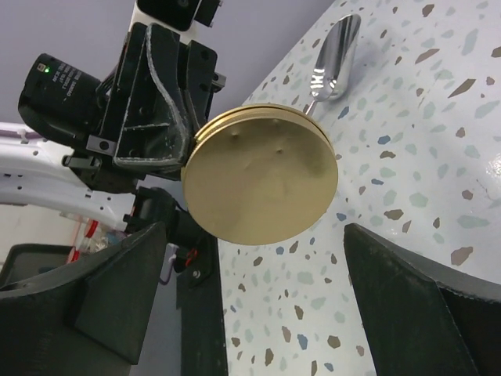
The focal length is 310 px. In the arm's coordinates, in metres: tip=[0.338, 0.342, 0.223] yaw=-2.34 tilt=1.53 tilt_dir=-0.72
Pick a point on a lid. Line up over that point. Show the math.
Lid: at (262, 184)
Spot straight below the gripper: (431, 308)
Offset right in the image ~ 0.007 m (as if seen from straight overhead; perspective puts the point's pixel left of the landing spot)
Offset up in the image ~ 0.024 m
Image right, in the arm's axes = (cos(yaw), sin(yaw)) = (cos(-2.34), sin(-2.34)) = (-0.696, -0.718)
Image up, in the arm's axes = (-sin(yaw), cos(yaw)) = (0.718, -0.696)
Move = offset right * image right + offset up * image up = 0.007 * (-0.696, -0.718) + 0.024 * (0.718, -0.696) = (0.012, -0.022) m
Target = tip + move = (0.338, 0.342) + (0.012, -0.022) = (0.350, 0.320) m
Distance to move = sqrt(0.012**2 + (-0.022)**2) = 0.025 m
Lined up already (within 0.02 m)? 0.025 >= 0.02, so no
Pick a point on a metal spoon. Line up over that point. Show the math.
Metal spoon: at (337, 51)
Spot straight below the gripper: (431, 308)
Offset right in the image ~ 0.009 m (as if seen from straight overhead; perspective puts the point's pixel left of the landing spot)
Offset up in the image ~ 0.323 m
Image right, in the arm's axes = (cos(yaw), sin(yaw)) = (cos(-2.34), sin(-2.34)) = (-0.696, -0.718)
Image up, in the arm's axes = (-sin(yaw), cos(yaw)) = (0.718, -0.696)
Move = offset right * image right + offset up * image up = 0.009 * (-0.696, -0.718) + 0.323 * (0.718, -0.696) = (0.226, -0.231) m
Target = tip + move = (0.338, 0.342) + (0.226, -0.231) = (0.564, 0.111) m
Distance to move = sqrt(0.226**2 + (-0.231)**2) = 0.323 m
Lined up already (within 0.02 m)? 0.323 >= 0.02, so no
